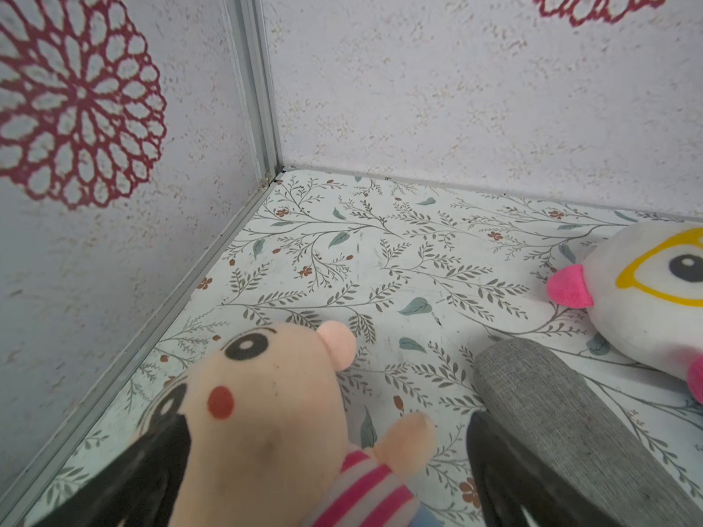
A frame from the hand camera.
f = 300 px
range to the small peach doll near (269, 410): 12.6 cm.
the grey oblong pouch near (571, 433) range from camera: 17.1 cm.
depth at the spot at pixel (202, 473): 11.1 cm.
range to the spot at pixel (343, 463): 13.6 cm.
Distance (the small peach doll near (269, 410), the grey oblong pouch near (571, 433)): 16.6 cm.
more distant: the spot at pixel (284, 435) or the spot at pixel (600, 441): The spot at pixel (600, 441).
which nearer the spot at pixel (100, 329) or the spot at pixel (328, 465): The spot at pixel (328, 465).
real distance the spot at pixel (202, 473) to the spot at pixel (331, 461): 5.2 cm.
